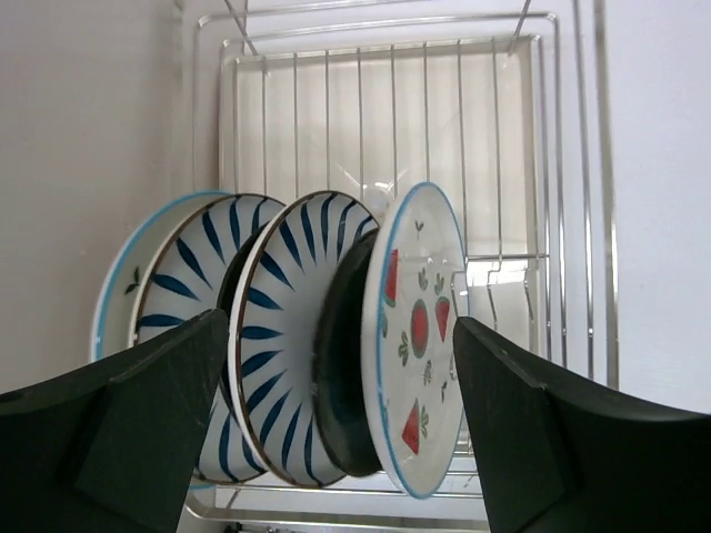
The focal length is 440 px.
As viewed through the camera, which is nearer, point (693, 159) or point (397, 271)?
point (397, 271)

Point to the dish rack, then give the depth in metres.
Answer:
[367,122], 0.419 metres

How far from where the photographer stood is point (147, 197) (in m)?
0.32

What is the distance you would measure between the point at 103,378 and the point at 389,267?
0.558 ft

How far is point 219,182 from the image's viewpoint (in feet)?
1.36

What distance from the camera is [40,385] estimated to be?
8.4 cm

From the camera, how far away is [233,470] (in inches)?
11.06

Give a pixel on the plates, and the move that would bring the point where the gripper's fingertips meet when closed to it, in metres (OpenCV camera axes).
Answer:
(283, 355), offset (-0.039, 0.037, 0.123)

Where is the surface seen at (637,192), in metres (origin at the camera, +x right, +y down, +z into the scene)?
(0.269, -0.075, 0.413)

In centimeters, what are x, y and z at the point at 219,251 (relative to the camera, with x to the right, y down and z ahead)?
(-9.2, -1.3, 29.5)

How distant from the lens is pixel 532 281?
0.41 meters

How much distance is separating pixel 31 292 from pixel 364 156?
29.1cm

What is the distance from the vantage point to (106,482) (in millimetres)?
78

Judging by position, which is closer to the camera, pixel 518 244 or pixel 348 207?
pixel 348 207

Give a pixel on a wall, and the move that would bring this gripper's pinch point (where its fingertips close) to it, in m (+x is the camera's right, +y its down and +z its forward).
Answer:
(78, 167), offset (-0.155, -0.077, 0.102)

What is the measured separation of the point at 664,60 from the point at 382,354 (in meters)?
0.42

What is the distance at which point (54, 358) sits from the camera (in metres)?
0.24

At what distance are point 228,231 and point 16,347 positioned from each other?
0.14m

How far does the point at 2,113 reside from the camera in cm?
20.2

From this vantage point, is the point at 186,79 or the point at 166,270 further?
the point at 186,79
